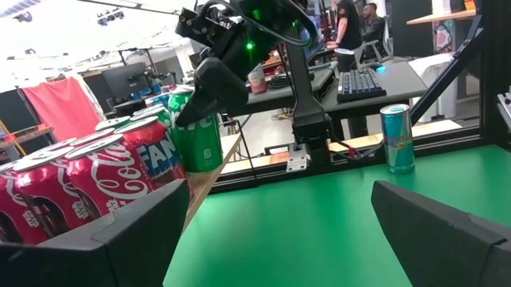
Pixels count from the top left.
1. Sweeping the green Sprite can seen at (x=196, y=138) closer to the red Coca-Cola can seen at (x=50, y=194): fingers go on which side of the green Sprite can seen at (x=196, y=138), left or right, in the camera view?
right
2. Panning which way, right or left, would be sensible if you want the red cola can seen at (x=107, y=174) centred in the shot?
left
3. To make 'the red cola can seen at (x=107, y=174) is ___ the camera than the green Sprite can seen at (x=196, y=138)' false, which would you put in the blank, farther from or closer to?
farther from
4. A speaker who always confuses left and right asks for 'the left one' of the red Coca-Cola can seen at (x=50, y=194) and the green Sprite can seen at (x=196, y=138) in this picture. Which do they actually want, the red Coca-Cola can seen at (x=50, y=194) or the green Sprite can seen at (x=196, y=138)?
the green Sprite can
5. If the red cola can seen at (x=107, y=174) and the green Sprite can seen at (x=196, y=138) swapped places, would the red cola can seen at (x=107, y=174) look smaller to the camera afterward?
yes
